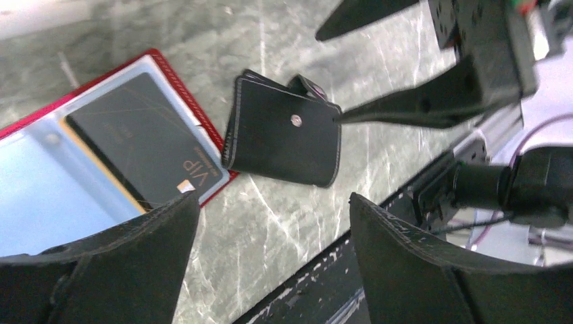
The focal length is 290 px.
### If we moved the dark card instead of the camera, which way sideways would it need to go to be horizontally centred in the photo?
Right

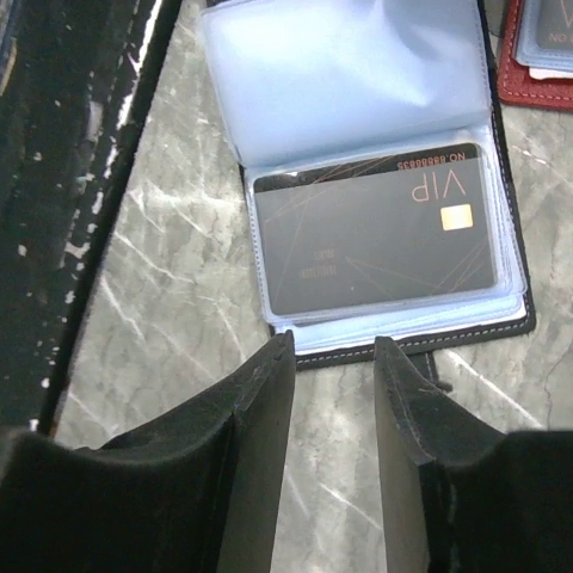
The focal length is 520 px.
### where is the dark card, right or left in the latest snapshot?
Right

